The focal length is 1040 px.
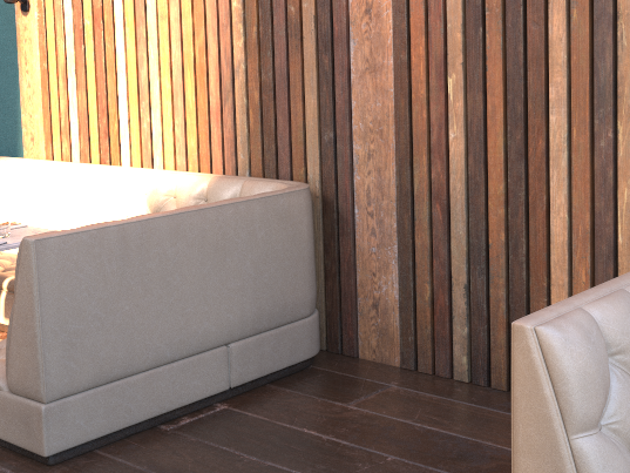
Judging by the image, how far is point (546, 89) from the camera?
422cm

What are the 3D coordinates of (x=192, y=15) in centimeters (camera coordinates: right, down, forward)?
(-65, -118, 548)

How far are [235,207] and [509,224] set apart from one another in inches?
45.9

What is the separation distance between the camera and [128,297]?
405 centimetres

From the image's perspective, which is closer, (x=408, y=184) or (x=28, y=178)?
(x=408, y=184)

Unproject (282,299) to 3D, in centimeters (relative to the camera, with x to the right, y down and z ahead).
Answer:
(-15, 28, 473)

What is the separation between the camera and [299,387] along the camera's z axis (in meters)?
4.69

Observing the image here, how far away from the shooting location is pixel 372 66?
4760 mm

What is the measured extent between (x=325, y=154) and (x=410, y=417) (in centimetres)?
137

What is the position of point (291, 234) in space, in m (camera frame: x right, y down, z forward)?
(-0.11, -0.01, 4.74)

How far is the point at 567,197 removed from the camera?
4.23 m

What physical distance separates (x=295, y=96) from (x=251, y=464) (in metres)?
1.95

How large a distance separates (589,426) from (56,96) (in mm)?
4708

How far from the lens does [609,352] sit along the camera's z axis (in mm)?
2577

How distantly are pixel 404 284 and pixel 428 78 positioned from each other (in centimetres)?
96

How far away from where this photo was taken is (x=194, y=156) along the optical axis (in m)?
5.62

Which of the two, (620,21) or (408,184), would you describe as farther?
(408,184)

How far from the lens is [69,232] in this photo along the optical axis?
381cm

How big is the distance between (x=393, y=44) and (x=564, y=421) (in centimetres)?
259

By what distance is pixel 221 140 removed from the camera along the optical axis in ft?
17.9

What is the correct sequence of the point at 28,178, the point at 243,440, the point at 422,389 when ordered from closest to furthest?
the point at 243,440 → the point at 422,389 → the point at 28,178

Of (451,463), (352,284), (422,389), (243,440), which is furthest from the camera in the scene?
(352,284)
